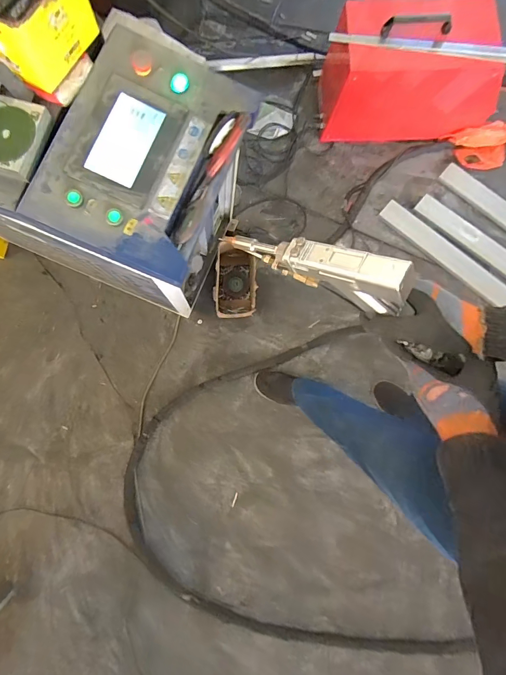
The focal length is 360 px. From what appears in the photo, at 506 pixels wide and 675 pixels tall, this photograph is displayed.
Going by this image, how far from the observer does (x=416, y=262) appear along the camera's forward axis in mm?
1344

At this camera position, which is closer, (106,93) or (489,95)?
(106,93)

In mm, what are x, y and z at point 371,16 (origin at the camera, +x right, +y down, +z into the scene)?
(348, -975, 1052)

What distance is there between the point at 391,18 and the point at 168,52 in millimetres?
796

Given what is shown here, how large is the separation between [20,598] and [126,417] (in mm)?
624

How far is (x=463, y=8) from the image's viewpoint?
1.004 metres

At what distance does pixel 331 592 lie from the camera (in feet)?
3.935

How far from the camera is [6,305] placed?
117.5cm

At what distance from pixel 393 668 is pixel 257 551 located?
1.623 feet

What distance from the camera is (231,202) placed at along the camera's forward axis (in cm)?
117.5

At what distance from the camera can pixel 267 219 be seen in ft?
4.238

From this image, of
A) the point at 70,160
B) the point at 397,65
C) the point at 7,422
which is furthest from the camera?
the point at 7,422

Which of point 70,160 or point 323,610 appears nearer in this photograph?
point 70,160

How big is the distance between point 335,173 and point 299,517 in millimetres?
1202

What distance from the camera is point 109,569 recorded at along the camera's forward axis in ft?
3.843

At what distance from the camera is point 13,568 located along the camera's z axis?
43.99 inches

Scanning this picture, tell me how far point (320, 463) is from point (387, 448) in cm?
54.9

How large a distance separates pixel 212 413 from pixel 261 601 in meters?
0.567

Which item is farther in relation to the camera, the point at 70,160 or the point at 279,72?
the point at 279,72

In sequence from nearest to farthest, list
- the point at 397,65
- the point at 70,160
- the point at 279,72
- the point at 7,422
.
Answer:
the point at 70,160 → the point at 397,65 → the point at 7,422 → the point at 279,72

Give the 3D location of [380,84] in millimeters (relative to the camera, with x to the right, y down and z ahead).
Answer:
(429, -882, 1227)

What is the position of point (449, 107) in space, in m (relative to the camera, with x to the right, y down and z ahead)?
(0.686, -0.832, 1.313)

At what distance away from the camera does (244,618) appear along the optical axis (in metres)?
1.183
